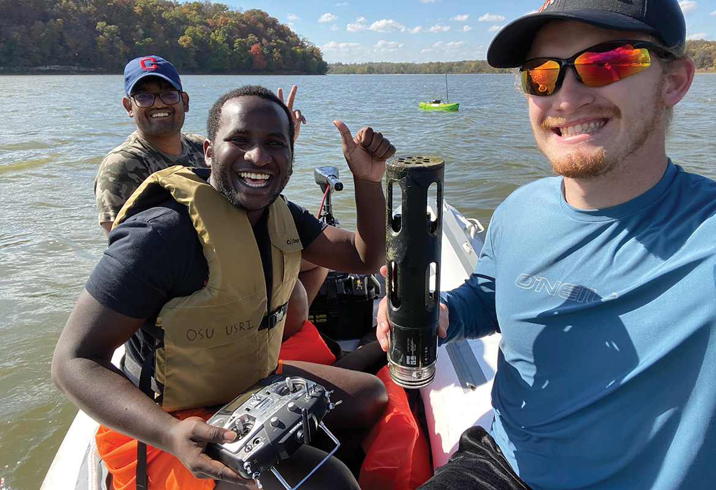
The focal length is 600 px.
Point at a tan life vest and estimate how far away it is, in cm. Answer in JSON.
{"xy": [226, 301], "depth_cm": 131.3}
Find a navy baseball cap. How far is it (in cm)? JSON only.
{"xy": [150, 71], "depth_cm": 223.4}
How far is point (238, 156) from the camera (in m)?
1.369
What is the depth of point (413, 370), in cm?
114.6
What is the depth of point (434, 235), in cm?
107.0
